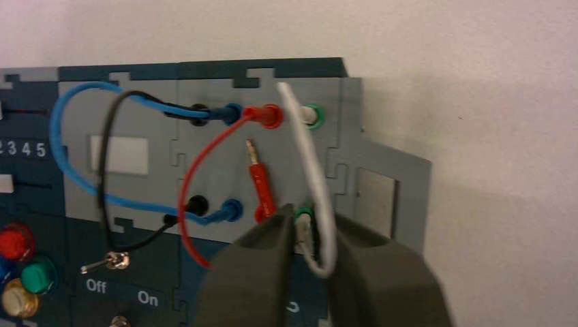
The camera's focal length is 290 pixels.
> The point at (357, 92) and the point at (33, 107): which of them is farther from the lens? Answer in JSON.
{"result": "point at (33, 107)"}
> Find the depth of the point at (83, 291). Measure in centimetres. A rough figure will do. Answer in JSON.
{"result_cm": 22}
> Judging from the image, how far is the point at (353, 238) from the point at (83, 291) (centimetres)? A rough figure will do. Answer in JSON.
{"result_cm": 23}
